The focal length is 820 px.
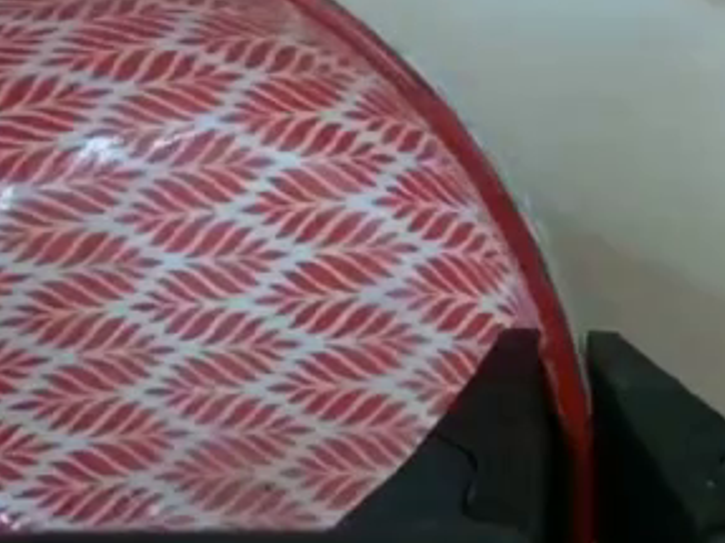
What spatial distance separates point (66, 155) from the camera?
131mm

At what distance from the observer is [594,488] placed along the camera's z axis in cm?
9.2

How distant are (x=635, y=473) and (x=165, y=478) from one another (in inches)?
3.47

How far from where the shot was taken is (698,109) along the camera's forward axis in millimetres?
137

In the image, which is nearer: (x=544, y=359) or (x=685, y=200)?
(x=544, y=359)

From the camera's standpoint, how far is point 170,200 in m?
0.131

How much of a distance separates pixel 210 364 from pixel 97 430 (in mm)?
21

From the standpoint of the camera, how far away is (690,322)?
145 millimetres

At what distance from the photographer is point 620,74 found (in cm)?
13.9

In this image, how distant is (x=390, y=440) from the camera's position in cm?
13.3

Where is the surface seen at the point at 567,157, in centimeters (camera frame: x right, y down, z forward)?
(3.7, -2.1, 14.5)

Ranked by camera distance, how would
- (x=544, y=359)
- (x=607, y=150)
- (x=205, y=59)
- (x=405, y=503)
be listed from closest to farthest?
(x=405, y=503)
(x=544, y=359)
(x=205, y=59)
(x=607, y=150)

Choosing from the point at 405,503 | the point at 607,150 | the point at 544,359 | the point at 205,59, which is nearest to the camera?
the point at 405,503

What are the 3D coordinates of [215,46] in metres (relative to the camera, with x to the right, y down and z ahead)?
(-0.020, -0.032, 0.119)

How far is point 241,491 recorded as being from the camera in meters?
0.141

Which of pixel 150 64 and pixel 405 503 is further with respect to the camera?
pixel 150 64

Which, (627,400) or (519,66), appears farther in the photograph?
(519,66)

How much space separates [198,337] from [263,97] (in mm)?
41

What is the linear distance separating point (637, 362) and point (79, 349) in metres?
0.090

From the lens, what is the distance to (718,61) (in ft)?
0.440

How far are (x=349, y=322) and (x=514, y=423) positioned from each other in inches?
2.20

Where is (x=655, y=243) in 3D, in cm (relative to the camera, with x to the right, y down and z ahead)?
(5.3, -0.5, 14.3)
